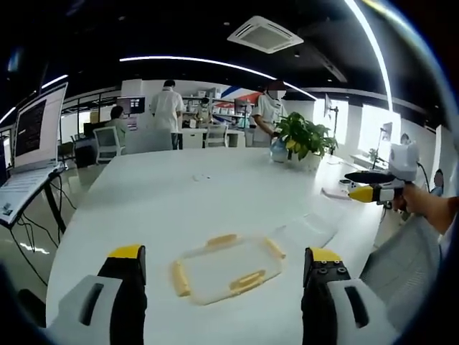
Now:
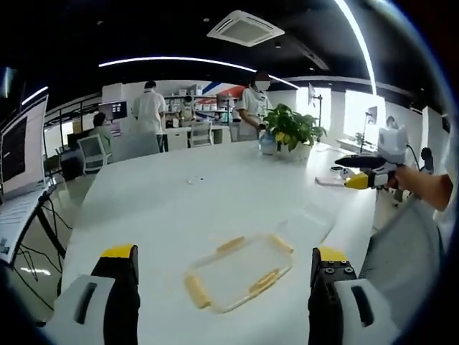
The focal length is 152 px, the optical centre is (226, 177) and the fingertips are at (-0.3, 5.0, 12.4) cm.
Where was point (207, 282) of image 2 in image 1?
[192, 272]
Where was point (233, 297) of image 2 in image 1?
[214, 292]
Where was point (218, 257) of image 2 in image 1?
[208, 251]
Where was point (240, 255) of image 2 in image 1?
[230, 252]
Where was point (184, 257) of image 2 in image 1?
[175, 247]
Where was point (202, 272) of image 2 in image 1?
[189, 262]
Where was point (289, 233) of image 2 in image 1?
[285, 238]
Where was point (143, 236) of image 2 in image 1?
[142, 224]
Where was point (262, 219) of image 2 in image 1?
[260, 222]
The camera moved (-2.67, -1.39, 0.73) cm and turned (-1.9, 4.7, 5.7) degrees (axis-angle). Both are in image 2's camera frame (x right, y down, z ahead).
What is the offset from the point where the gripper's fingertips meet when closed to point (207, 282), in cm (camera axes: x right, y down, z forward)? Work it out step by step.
Same point in image 1: (192, 272)
Lens distortion: large, but it mostly cancels out here
With the camera's turn undone = (192, 272) rotated by (1.9, -4.7, -5.7) degrees = (189, 270)
Disparity in x = 189 - 207 = -18 px
Pixels from centre = 189 - 226 = -37 px
Depth = (focal length * move right - pixels from centre * move ahead) / disparity = (152 * (-2.67) - (-37) * 0.73) / (-18) = (-405.84 - (-27.01)) / (-18) = -378.83 / (-18) = 21.0 cm
Right of the camera ~ -3.2 cm
Down from the camera ~ 17.5 cm
Offset = (right, down, depth) - fingertips = (-3.2, 17.5, 21.0) - (-0.3, 5.0, 12.4) = (-2.9, 12.5, 8.6) cm
Between the fingers? no
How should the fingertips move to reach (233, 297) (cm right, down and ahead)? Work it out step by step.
Same point in image 1: (214, 292)
Lens distortion: too large to triangulate
Estimated depth ~ 17.7 cm
Right of the camera ~ 1.0 cm
Down from the camera ~ 18.2 cm
Offset = (right, down, depth) - fingertips = (1.0, 18.2, 17.7) - (-0.3, 5.0, 12.4) = (1.3, 13.2, 5.3) cm
Between the fingers? no
